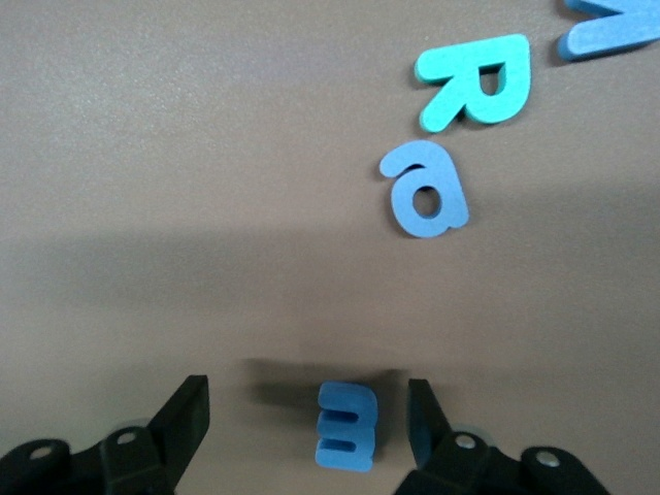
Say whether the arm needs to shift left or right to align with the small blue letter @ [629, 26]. right
